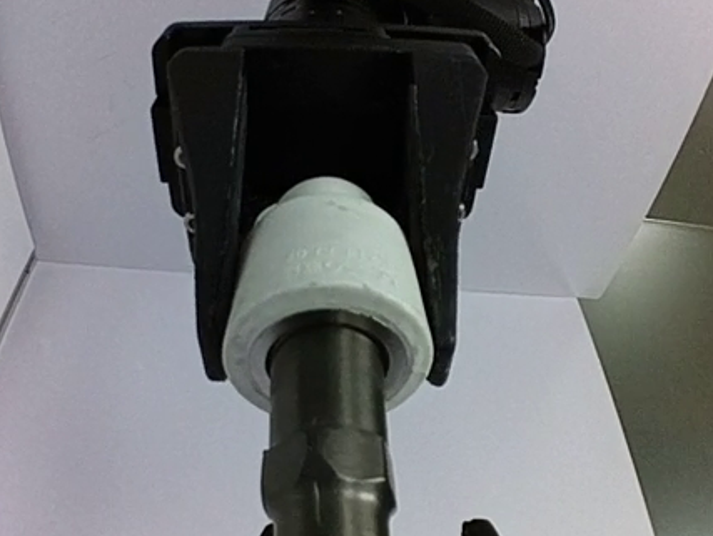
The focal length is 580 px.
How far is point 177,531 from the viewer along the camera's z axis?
1.970ft

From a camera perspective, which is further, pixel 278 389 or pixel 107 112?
pixel 107 112

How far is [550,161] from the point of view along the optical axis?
764mm

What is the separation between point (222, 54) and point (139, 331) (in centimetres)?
73.5

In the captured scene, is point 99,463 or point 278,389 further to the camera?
point 99,463

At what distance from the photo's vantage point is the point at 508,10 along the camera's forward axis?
0.22m

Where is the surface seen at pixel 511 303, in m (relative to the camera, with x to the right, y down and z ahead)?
(0.260, 0.060, 0.943)

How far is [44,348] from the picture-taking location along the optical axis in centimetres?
73.9

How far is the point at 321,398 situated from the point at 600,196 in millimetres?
825

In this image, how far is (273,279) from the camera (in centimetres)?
9.5

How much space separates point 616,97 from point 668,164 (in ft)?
0.52

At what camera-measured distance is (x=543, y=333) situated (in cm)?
90.3

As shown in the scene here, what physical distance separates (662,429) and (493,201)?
0.46m

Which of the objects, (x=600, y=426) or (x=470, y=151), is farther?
(x=600, y=426)

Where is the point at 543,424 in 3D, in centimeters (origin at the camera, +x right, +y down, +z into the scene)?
(26.6, 22.6, 77.5)

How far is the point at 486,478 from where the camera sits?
0.71 meters

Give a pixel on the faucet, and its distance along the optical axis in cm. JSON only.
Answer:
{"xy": [336, 501], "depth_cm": 7.1}

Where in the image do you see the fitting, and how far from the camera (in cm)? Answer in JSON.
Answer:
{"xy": [336, 291], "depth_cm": 9.1}

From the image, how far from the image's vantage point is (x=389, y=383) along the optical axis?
10.1 cm
